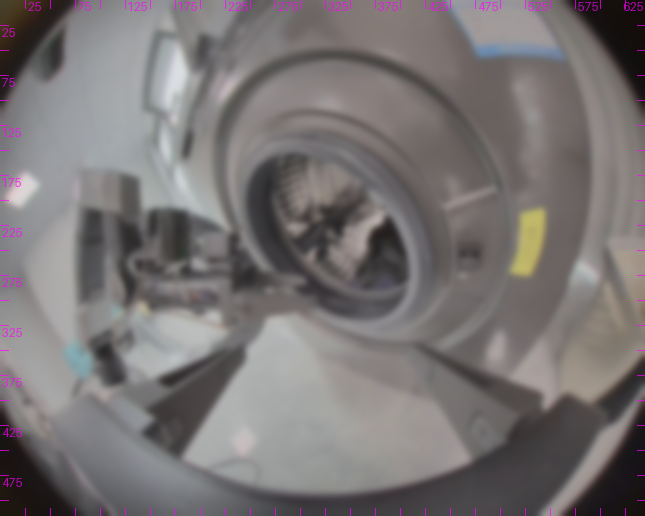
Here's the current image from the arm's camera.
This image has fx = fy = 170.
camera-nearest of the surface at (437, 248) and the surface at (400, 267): The surface at (437, 248).
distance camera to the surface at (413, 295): 7 in.
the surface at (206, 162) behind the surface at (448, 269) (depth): 5 in.
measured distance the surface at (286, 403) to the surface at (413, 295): 23 in.
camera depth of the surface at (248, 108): 6 in.
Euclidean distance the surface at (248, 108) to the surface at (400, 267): 13 in.
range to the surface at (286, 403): 19 in.
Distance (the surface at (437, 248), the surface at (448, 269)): 1 in.
